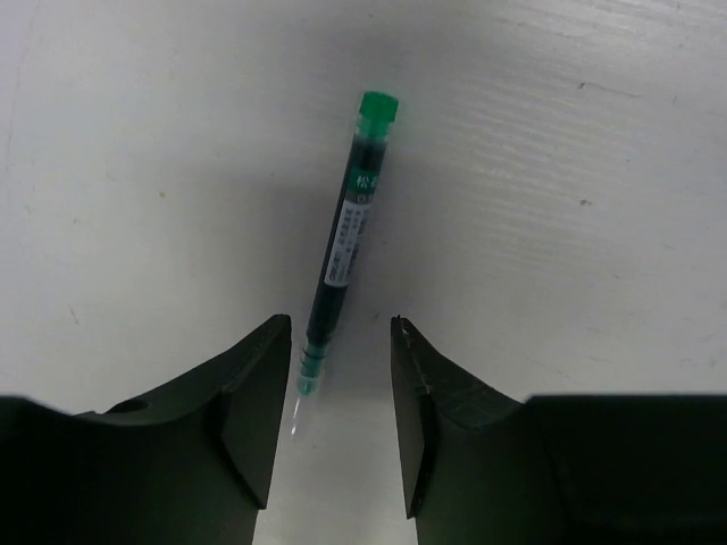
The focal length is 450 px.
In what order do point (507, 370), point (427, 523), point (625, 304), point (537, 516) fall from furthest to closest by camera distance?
point (507, 370), point (625, 304), point (427, 523), point (537, 516)

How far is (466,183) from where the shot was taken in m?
0.125

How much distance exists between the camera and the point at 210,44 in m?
0.117

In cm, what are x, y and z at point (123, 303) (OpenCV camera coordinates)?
(-9.1, 1.1, 17.5)

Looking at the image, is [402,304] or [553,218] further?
[402,304]

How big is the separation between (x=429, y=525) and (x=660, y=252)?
0.335ft

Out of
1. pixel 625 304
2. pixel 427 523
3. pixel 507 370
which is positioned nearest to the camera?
pixel 427 523

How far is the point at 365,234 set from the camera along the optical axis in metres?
0.140

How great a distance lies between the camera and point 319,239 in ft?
0.469

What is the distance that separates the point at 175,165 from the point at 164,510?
107 mm

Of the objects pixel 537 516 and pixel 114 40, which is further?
pixel 114 40

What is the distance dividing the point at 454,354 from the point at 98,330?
0.146m

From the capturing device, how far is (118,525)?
5.0 centimetres

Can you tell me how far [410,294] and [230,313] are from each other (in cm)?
6.9

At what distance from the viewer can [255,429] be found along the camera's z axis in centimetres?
9.9

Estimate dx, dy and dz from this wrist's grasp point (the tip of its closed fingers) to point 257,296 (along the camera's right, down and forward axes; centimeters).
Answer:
(-3.0, -1.0, 1.1)

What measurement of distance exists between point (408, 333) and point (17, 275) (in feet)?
0.524

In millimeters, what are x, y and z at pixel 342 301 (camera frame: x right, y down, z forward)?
(-4, 8, 151)

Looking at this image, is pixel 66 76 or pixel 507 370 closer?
pixel 66 76

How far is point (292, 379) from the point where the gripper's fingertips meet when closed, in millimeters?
45

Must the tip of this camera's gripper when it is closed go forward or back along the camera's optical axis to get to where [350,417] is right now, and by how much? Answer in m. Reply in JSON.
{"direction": "forward", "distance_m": 0.038}

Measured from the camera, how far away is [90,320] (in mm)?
184

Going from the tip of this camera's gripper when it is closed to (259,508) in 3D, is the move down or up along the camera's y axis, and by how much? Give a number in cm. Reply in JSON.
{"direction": "down", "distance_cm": 3.8}

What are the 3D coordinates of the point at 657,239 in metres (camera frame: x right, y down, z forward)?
(0.085, -0.011, 0.124)

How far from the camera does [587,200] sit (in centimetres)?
12.2

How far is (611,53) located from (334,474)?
19.6 centimetres

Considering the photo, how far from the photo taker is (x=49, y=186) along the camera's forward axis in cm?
15.1
